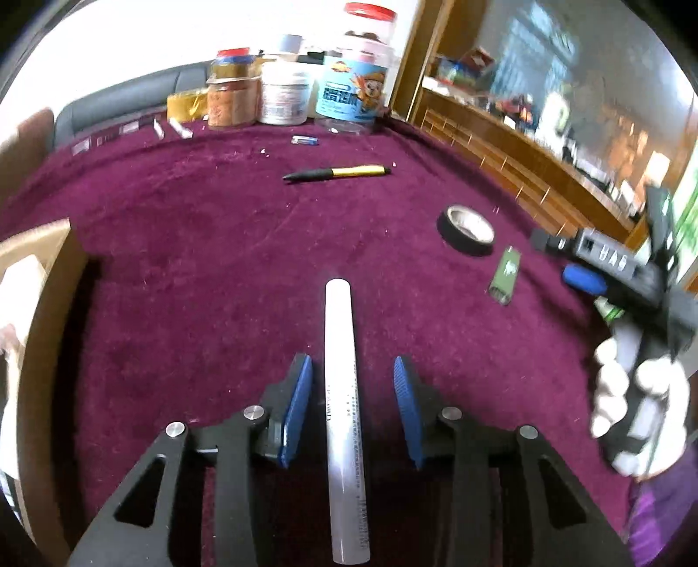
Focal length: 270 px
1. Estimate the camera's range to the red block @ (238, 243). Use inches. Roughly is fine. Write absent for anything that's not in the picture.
absent
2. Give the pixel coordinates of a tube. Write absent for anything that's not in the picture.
(342, 392)
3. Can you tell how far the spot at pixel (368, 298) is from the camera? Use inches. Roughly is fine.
~6 in.
